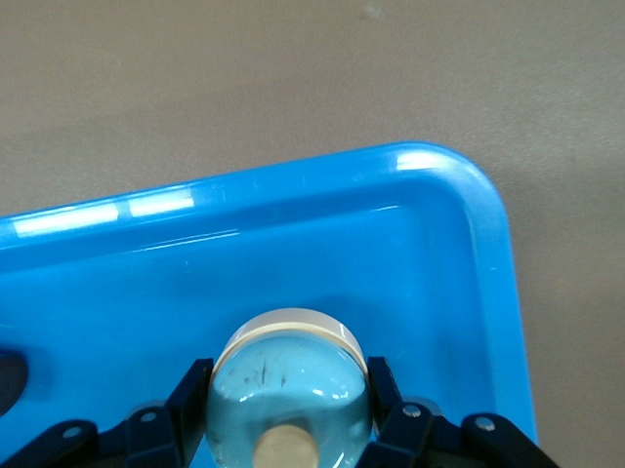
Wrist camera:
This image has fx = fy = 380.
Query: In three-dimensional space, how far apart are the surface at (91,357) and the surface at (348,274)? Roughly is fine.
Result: Looks like 5 inches.
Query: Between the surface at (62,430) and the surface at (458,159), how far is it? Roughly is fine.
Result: About 6 inches, straight-line.
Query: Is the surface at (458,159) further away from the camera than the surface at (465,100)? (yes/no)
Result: no
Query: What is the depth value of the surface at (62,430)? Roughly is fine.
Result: Roughly 4 inches.
